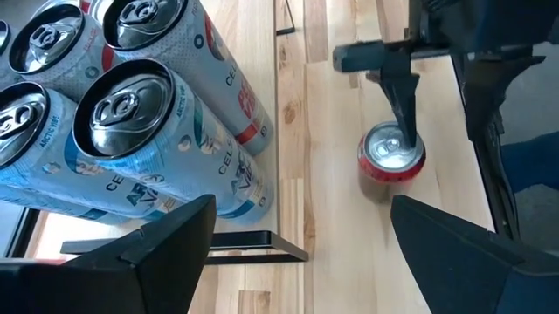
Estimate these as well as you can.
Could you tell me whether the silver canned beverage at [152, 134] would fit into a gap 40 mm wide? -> no
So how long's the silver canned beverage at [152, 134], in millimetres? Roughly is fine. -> 120 mm
